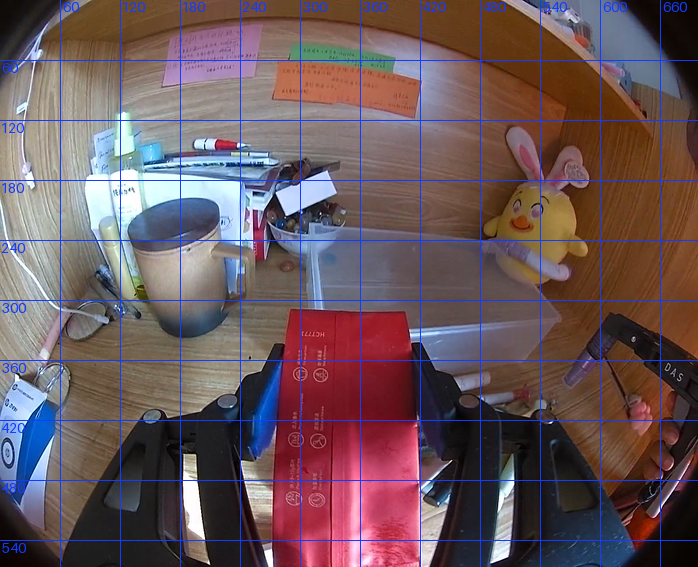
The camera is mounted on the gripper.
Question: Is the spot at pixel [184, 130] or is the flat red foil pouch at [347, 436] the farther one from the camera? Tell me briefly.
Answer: The spot at pixel [184, 130] lies farther out.

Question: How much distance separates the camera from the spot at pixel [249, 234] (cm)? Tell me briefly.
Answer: The camera is 30.5 cm from the spot at pixel [249, 234].

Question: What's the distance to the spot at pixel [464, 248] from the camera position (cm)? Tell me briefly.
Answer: I'd say 33.8 cm.

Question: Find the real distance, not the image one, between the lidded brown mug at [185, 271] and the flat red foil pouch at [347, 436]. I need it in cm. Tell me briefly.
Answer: It comes to 17.9 cm.

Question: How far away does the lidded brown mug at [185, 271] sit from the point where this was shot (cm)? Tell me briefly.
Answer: Maybe 18.8 cm.

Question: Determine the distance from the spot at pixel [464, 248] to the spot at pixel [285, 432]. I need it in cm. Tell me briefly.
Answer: approx 32.6 cm

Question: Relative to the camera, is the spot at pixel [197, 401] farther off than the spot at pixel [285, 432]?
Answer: yes

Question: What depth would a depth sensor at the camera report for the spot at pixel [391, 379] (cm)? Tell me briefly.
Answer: Looks like 10.3 cm.

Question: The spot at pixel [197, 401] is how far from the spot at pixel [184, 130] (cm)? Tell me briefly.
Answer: 36.6 cm

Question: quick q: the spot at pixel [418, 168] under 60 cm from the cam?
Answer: yes

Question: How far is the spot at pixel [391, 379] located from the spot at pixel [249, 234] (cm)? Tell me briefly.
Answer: Best guess: 26.3 cm.

